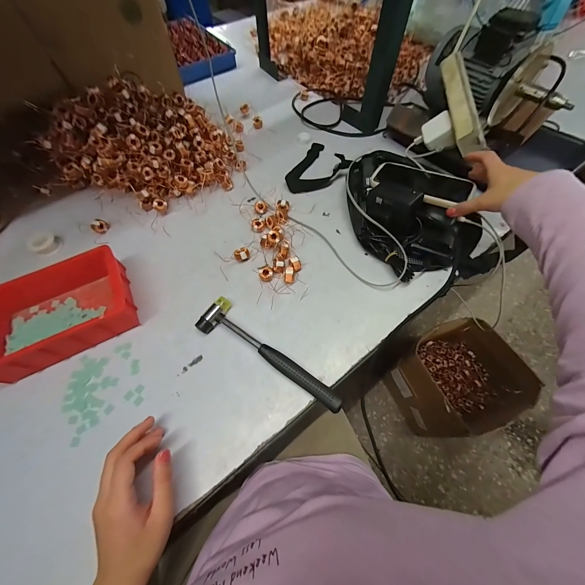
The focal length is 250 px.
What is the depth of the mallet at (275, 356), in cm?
36.1
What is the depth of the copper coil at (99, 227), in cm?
48.7
